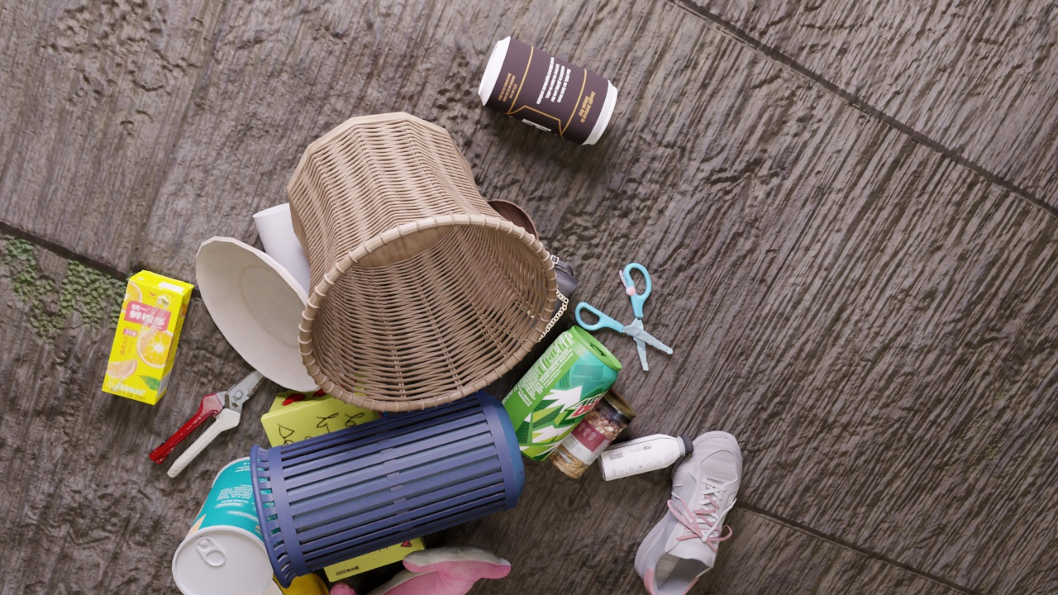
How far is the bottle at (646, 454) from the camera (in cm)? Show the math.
Edge pixels: (600, 466), (692, 443)
Physical span parallel to the image plane ≈ 11.6 cm
Span in pixels = √((692 - 600)² + (466 - 443)²) = 95 px
Focal length ≈ 760 px
Depth = focal length · physical span / span in pixels = 760 · 11.6 / 95 = 92.8 cm
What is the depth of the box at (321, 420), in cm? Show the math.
Edge pixels: (294, 390), (368, 571)
Physical span parallel to the image plane ≈ 22.5 cm
Span in pixels = √((368 - 294)² + (571 - 390)²) = 196 px
Depth = focal length · physical span / span in pixels = 760 · 22.5 / 196 = 87.2 cm
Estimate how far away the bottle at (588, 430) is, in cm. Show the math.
Edge pixels: (625, 400), (560, 471)
Physical span parallel to the image plane ≈ 11.4 cm
Span in pixels = √((625 - 560)² + (471 - 400)²) = 96 px
Depth = focal length · physical span / span in pixels = 760 · 11.4 / 96 = 90.2 cm
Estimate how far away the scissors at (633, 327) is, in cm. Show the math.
Edge pixels: (631, 262), (647, 371)
Physical span parallel to the image plane ≈ 12.9 cm
Span in pixels = √((647 - 631)² + (371 - 262)²) = 110 px
Depth = focal length · physical span / span in pixels = 760 · 12.9 / 110 = 89.1 cm
